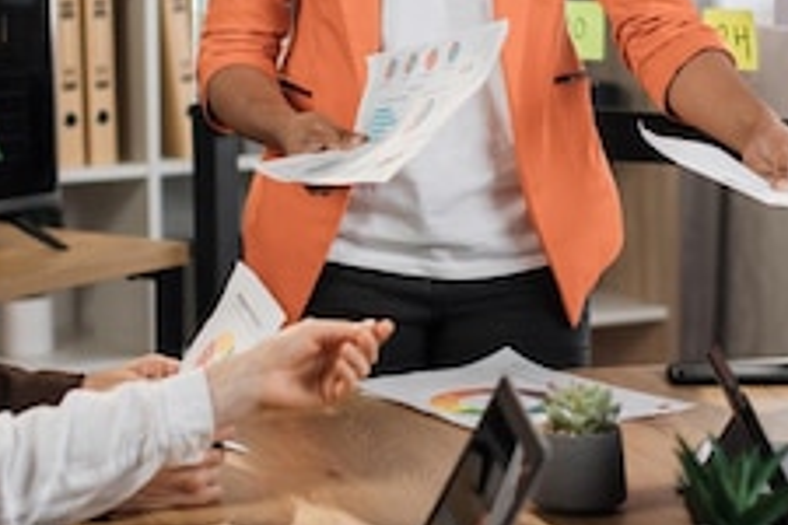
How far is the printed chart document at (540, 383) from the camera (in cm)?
322.3
